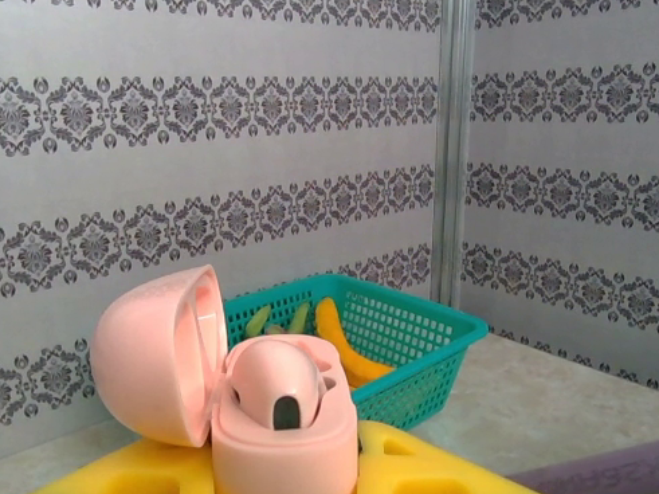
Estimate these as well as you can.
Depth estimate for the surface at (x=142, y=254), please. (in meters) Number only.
0.576
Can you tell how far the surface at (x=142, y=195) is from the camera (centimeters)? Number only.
56.4
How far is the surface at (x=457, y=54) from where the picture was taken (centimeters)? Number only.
83.2
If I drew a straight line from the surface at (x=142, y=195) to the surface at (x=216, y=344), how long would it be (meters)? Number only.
0.514
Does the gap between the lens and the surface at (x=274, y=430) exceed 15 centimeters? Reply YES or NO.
NO
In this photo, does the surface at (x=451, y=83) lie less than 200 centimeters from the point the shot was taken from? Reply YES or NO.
YES
